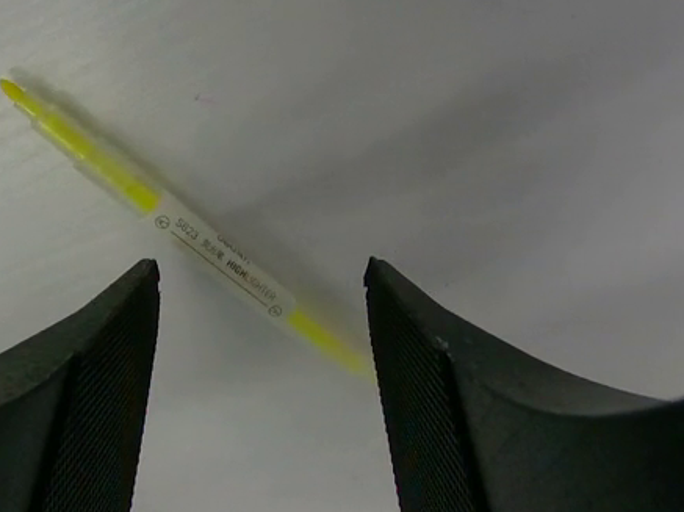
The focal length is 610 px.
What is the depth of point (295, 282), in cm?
17.6
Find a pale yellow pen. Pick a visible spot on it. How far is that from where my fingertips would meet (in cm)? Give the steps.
Where the fingertips would meet: pixel (260, 283), depth: about 14.9 cm
Pale yellow pen: pixel (94, 157), depth: about 15.4 cm
Forward = object depth - fingertip depth = 15.4 - 14.9 = 0.5 cm
Right of the fingertips: about -4.2 cm
Down from the fingertips: about -3.1 cm
Total distance = sqrt(forward^2 + right^2 + down^2) = sqrt(0.5^2 + (-4.2)^2 + (-3.1)^2) = 5.2 cm
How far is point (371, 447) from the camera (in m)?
0.21
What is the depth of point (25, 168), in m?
0.15
